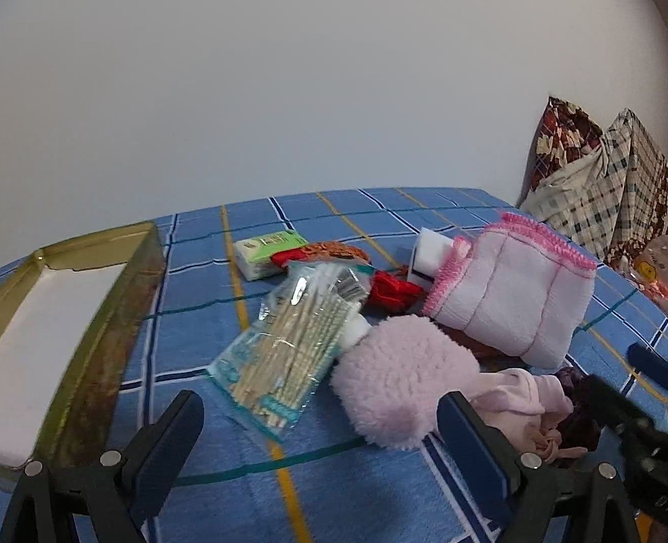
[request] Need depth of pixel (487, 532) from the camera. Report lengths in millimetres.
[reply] 90 millimetres
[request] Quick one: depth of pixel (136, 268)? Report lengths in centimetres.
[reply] 21.3 centimetres
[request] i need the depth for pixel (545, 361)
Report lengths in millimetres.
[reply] 156 millimetres
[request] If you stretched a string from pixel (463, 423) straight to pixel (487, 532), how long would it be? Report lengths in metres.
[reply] 0.075 metres
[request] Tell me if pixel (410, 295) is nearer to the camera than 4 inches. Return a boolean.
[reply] false
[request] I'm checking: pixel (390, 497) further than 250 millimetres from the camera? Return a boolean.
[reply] false
